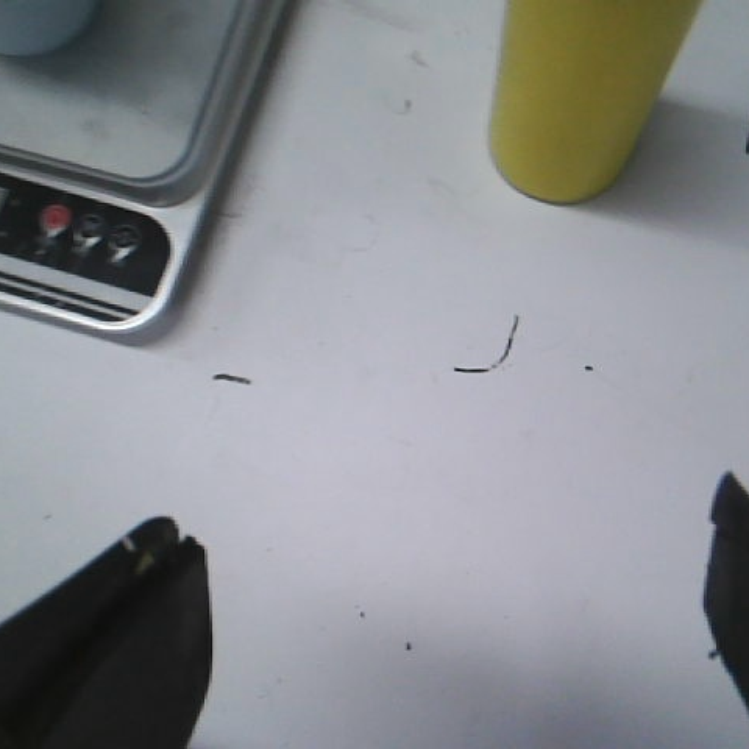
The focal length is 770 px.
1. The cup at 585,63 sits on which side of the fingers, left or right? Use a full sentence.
The side of the gripper that the cup at 585,63 is on is the right.
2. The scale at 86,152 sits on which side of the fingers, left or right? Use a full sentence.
The side of the gripper that the scale at 86,152 is on is the left.
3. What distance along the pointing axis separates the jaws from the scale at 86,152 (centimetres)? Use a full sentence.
For the fingertips to be even with the scale at 86,152, the arm must advance 21.4 centimetres.
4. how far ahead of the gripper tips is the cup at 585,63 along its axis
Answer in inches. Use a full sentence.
Looking down the gripper's axis, the fingertips are behind the cup at 585,63 by 6.7 inches.
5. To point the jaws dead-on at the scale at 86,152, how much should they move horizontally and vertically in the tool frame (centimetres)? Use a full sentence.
To line the gripper up with the scale at 86,152 in its own frame, it should move 14.2 centimetres left and 3.9 centimetres up.
